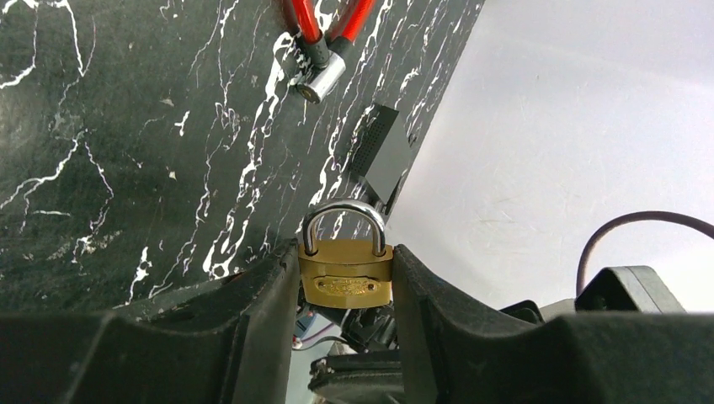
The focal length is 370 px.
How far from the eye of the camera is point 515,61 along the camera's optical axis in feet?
2.370

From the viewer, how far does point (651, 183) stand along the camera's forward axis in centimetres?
64.6

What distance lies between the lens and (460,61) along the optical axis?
0.761 m

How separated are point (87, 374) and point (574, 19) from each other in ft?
2.862

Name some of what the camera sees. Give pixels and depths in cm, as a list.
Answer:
- padlock (346,276): 13.0 cm

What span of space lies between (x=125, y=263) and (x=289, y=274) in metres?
0.171

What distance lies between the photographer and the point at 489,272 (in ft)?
2.470

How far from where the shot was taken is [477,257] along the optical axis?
2.495ft

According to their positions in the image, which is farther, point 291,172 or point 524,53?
point 524,53

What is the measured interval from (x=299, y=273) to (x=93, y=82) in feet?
0.441

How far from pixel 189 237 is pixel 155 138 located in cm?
9.0

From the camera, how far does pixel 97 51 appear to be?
0.540 ft

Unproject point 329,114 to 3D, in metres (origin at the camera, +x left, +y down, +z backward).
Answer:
(0.021, -0.094, -0.376)

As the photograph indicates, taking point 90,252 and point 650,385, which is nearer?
point 650,385

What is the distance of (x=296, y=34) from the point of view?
27.8 centimetres

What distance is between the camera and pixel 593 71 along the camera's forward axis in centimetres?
67.3

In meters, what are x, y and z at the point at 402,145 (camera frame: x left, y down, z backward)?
(-0.079, -0.093, -0.560)

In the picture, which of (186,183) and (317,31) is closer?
(186,183)
